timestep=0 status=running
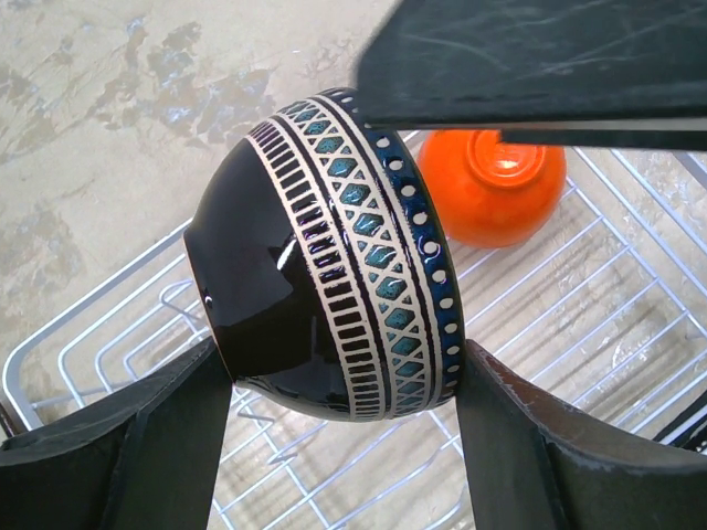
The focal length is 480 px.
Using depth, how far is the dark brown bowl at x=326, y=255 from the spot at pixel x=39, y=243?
~0.421 meters
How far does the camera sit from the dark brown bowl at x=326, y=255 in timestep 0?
~0.113 meters
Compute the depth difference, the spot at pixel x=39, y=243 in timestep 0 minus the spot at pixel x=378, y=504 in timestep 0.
~0.065 meters
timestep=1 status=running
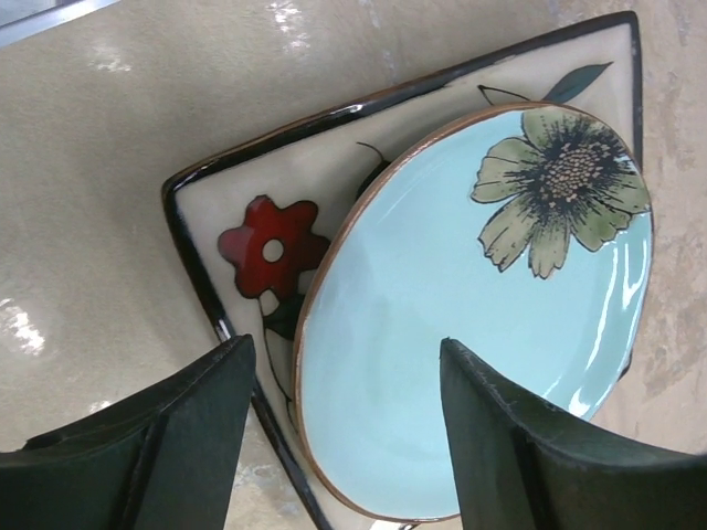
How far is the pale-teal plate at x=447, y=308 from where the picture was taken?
~0.209 meters
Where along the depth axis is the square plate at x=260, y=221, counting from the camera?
~0.162 meters
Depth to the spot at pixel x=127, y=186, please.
~0.181 meters
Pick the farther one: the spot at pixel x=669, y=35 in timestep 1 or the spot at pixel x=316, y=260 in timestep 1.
The spot at pixel x=669, y=35 in timestep 1
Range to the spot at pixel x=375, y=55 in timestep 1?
~0.206 meters
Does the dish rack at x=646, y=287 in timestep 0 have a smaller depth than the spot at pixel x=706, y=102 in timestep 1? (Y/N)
N
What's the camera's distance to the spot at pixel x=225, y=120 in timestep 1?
~0.188 meters
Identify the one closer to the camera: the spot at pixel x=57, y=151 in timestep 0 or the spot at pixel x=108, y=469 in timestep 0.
The spot at pixel x=108, y=469 in timestep 0
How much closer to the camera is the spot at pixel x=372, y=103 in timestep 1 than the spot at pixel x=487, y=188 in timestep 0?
0.146 meters
